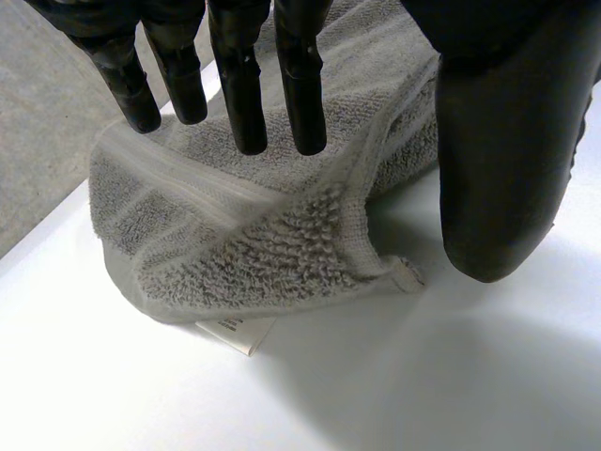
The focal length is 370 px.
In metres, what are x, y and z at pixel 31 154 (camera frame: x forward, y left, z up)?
(0.575, 0.425, 0.117)

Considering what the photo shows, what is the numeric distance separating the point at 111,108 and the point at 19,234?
25.4 centimetres

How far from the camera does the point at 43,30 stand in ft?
1.831

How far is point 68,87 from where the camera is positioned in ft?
1.931

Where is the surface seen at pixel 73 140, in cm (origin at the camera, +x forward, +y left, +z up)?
(60.6, 37.8, 14.6)

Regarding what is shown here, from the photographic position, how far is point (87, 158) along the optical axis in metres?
0.624

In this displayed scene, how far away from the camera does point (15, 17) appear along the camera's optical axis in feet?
1.760

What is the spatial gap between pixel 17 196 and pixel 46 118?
0.430 ft

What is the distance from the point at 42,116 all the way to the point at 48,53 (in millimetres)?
98

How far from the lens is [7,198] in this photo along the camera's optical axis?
567 millimetres

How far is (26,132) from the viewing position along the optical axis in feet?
1.859

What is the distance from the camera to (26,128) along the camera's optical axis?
1.856 ft

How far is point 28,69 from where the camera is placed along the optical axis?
555mm

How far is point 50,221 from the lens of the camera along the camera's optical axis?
22.12 inches

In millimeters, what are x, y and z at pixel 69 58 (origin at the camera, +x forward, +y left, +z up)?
(584, 370, 272)

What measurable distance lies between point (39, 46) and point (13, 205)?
0.813 ft

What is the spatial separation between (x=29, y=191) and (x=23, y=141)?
7.7cm
